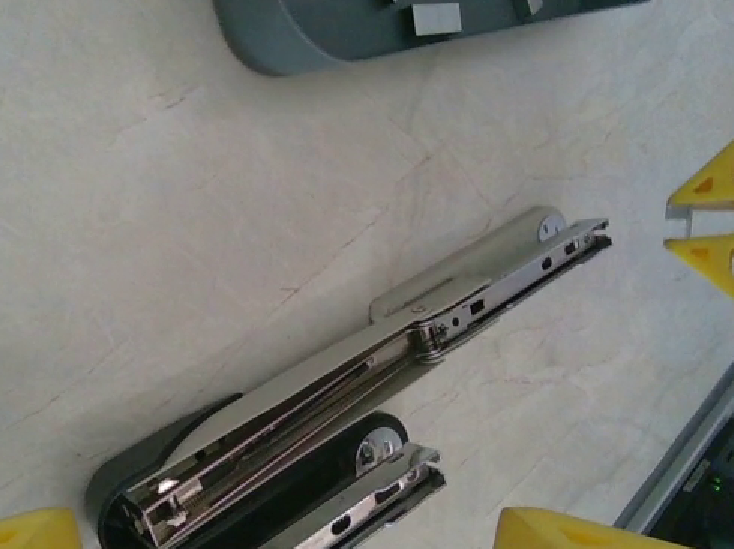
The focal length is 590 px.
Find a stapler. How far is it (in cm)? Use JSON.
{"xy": [266, 471], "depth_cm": 19.1}
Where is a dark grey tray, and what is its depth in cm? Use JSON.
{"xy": [345, 11], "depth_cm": 23.2}
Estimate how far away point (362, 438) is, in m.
0.240
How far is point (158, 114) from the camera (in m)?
0.191
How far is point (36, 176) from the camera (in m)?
0.170
